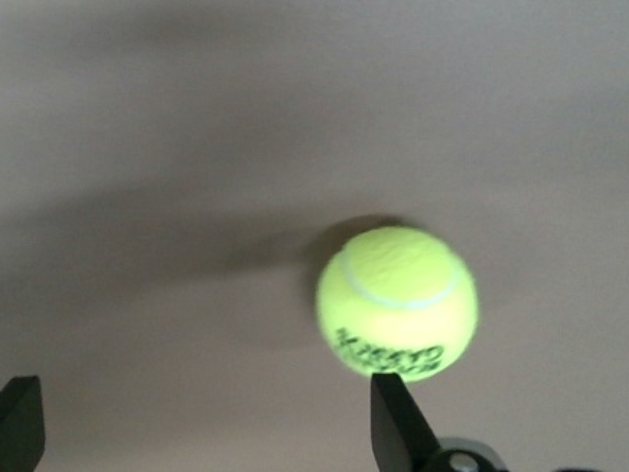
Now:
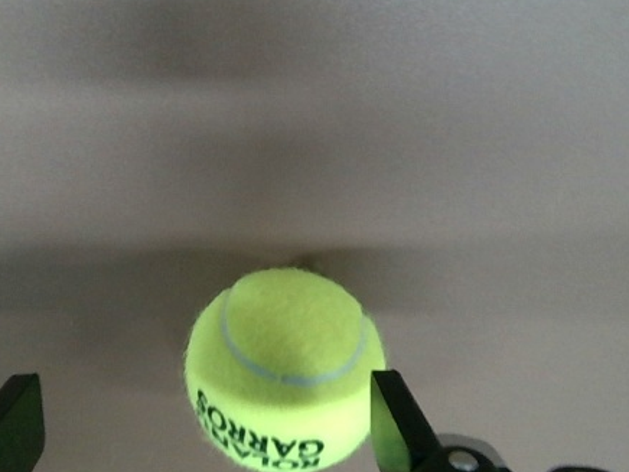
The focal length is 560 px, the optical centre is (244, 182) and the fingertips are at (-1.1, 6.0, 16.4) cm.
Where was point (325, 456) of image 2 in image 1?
[444, 358]
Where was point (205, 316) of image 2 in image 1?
[331, 275]
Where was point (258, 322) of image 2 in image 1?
[378, 270]
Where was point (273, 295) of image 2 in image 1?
[382, 248]
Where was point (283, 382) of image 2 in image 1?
[407, 309]
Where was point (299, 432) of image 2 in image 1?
[424, 342]
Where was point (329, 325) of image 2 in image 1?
[428, 263]
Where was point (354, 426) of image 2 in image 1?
[463, 331]
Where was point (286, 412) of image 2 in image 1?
[413, 330]
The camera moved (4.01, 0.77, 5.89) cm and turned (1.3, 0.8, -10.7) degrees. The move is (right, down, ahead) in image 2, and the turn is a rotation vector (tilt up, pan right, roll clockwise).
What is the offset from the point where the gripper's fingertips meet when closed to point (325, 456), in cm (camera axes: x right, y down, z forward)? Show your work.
In image 1: (444, 358)
Lens distortion: small
Corrected for the turn = (444, 358) rotated by (-1.3, -0.8, 10.7) degrees = (399, 405)
Parallax in x = 399 - 325 = 74 px
Pixels from centre = 399 - 244 = 155 px
Depth = (focal length * move right - pixels from centre * move ahead) / parallax = (560 * 4.01 - 155 * 5.89) / 74 = (2245.6 - 912.95) / 74 = 1332.65 / 74 = 18.0 cm
Right of the camera = (x - centre x) * depth / focal length = (325 - 244) * 18.0 / 560 = 2.6 cm
Down from the camera = (y - centre y) * depth / focal length = (456 - 182) * 18.0 / 560 = 8.8 cm
Offset = (right, down, depth) - fingertips = (2.6, 8.8, 18.0) - (-1.1, 6.0, 16.4) = (3.7, 2.8, 1.6) cm
If I closed now, would that point be between the fingertips? no
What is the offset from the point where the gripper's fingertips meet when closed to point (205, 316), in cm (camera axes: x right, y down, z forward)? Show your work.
In image 1: (331, 275)
Lens distortion: small
Corrected for the turn = (331, 275) rotated by (-1.3, -0.8, 10.7) degrees = (303, 302)
Parallax in x = 303 - 205 = 98 px
Pixels from centre = 303 - 244 = 59 px
Depth = (focal length * move right - pixels from centre * move ahead) / parallax = (560 * 4.01 - 59 * 5.89) / 98 = (2245.6 - 347.51) / 98 = 1898.09 / 98 = 19.4 cm
Right of the camera = (x - centre x) * depth / focal length = (205 - 244) * 19.4 / 560 = -1.4 cm
Down from the camera = (y - centre y) * depth / focal length = (316 - 182) * 19.4 / 560 = 4.6 cm
Offset = (right, down, depth) - fingertips = (-1.4, 4.6, 19.4) - (-1.1, 6.0, 16.4) = (-0.3, -1.4, 3.0) cm
If I closed now, would that point be between the fingertips? no
